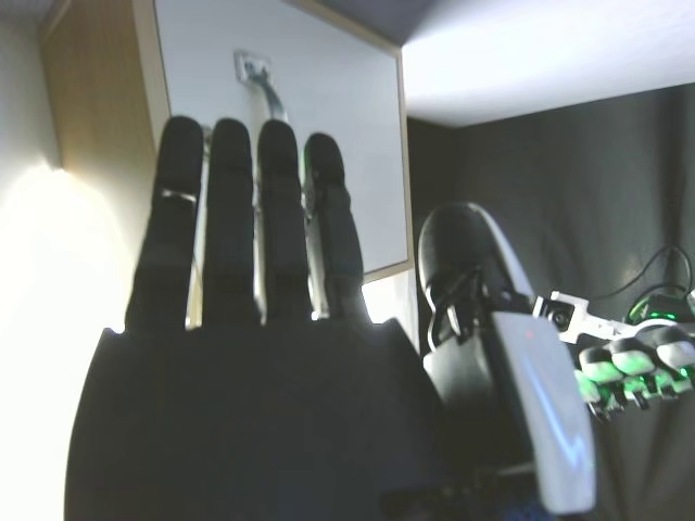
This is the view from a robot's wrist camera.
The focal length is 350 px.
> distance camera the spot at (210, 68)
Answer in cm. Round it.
Close to 24 cm.
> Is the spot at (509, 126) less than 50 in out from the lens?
yes
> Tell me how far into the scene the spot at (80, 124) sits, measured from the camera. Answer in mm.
The depth is 288 mm.
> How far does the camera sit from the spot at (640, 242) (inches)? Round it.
Depth: 24 in.
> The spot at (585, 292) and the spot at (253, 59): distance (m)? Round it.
I'd say 0.72 m.
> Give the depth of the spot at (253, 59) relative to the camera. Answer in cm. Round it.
Depth: 26 cm.
